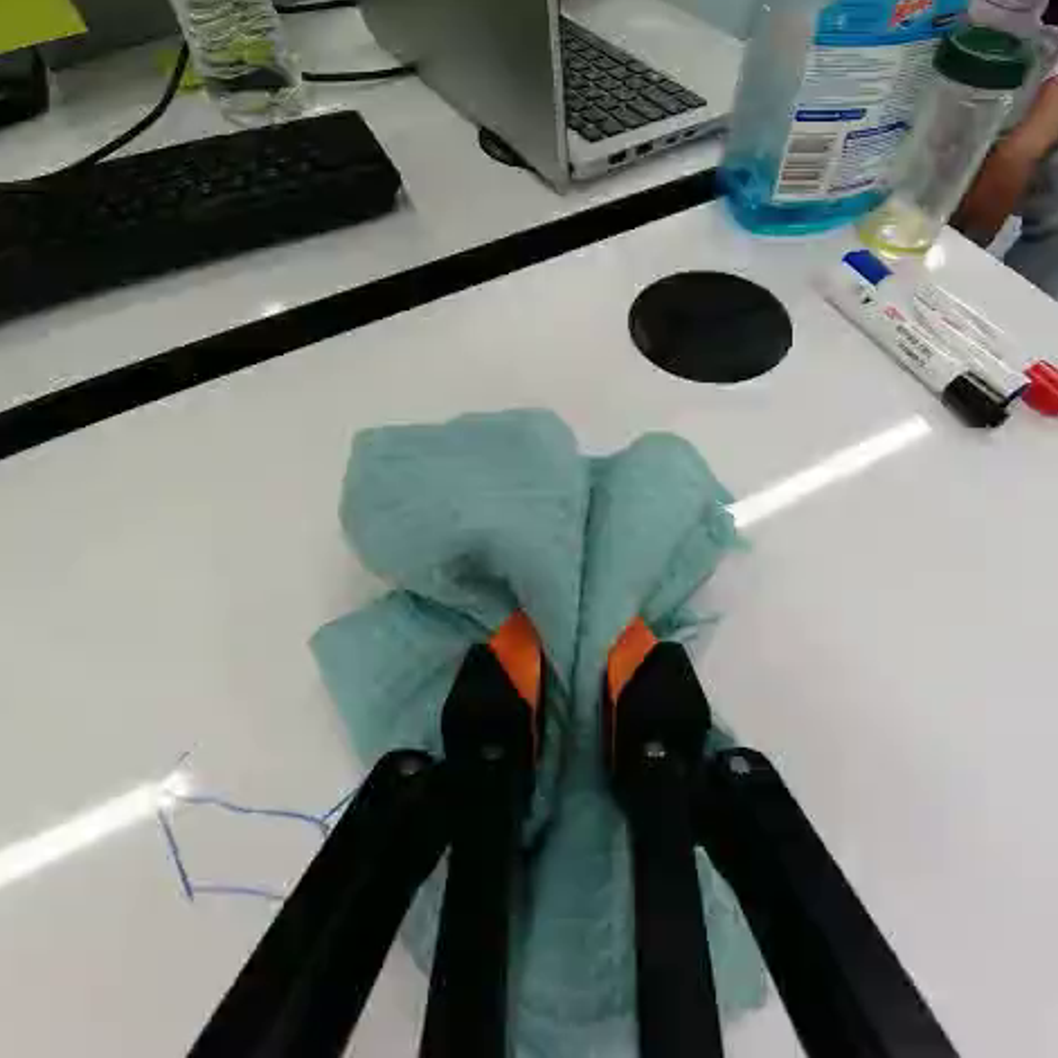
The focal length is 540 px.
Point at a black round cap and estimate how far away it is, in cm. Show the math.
Position in the image: (707, 325)
Edge pixels: (629, 327), (791, 327)
Apparent span = 791 − 629 = 162 px
Physical span ≈ 9.0 cm
Distance = focal length × physical span ÷ apparent span = 540 × 9.0 ÷ 162 = 30.0 cm
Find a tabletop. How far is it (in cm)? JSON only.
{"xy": [960, 723], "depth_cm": 19.9}
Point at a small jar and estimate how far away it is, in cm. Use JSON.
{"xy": [951, 133], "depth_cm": 27.0}
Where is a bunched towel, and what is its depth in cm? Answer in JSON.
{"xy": [548, 518], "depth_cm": 14.9}
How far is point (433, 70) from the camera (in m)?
0.399
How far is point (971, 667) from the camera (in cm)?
20.9
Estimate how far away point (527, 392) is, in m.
0.278
